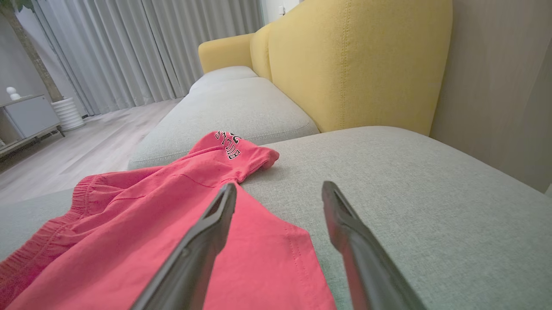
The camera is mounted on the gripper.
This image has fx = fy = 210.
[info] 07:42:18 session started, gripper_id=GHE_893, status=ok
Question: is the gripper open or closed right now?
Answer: it's open

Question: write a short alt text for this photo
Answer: a robot gripper hovers over a red garment lying on a sofa with a yellow back.

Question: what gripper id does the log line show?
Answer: the gripper id in the log is GHE_893.

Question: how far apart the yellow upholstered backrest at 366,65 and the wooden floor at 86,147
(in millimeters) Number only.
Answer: 2344

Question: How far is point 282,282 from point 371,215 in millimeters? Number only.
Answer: 121

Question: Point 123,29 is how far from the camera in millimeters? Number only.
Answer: 2759

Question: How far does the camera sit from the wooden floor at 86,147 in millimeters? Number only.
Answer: 1848

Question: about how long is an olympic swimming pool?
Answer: an olympic swimming pool is 50 meters long.

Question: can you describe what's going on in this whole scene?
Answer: a gripper is reaching over a sofa with light gray-green seats and a yellow back, where a red piece of clothing with a gathered edge is lying. behind it there are gray curtains, a pale wood-look floor, a white plant pot and a low gray cabinet.

